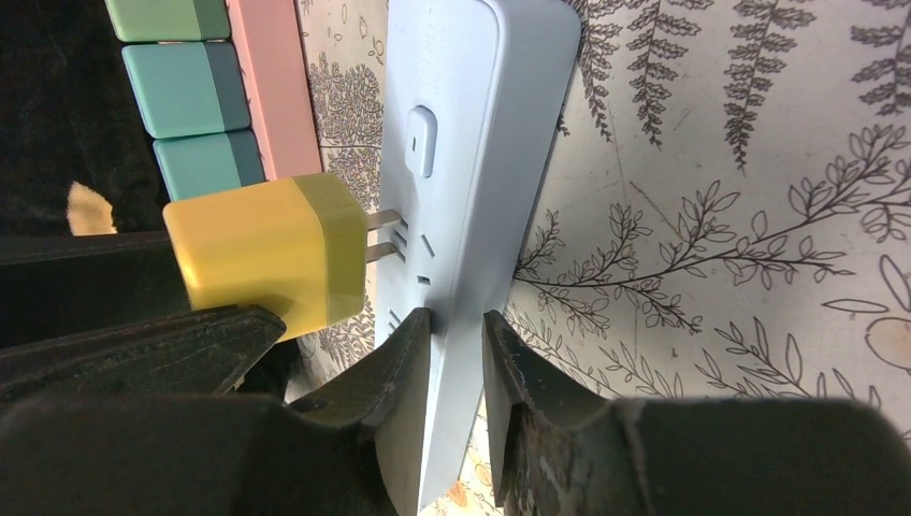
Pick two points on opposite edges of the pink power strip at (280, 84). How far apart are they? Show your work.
Actual size: about 2.9 cm
Endpoints: (246, 91), (306, 80)
Size in pixels = sqrt((306 - 246)^2 + (91 - 80)^2) = 61 px
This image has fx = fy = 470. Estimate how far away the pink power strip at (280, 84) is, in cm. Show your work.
Depth = focal length * actual size / size in pixels = 470 * 2.9 / 61 = 22.3 cm
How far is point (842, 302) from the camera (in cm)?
8.2
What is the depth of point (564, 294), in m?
0.14
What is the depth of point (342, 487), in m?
0.05
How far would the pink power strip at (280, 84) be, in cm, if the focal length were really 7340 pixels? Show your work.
Depth = focal length * actual size / size in pixels = 7340 * 2.9 / 61 = 349.0 cm
